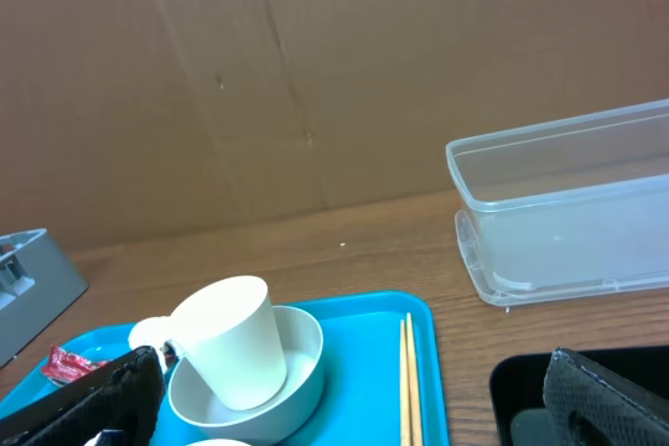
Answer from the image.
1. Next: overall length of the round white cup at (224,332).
0.102 metres
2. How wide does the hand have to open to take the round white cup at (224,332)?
0.067 metres
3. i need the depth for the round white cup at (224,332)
0.272 metres
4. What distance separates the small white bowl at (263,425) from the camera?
0.268 metres
